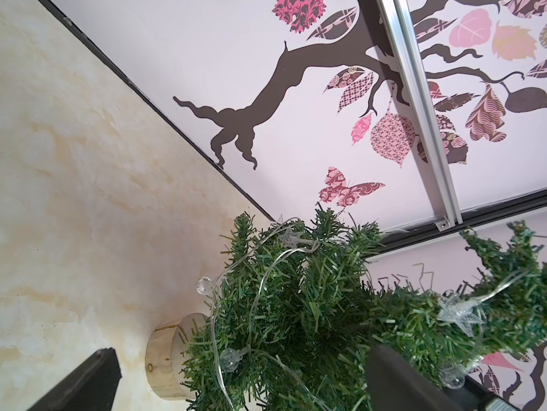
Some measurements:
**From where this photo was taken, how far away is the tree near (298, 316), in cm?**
24.1 cm

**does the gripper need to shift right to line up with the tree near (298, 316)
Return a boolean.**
True

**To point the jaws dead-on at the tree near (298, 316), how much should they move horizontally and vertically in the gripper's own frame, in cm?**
5.2 cm right, 9.9 cm down

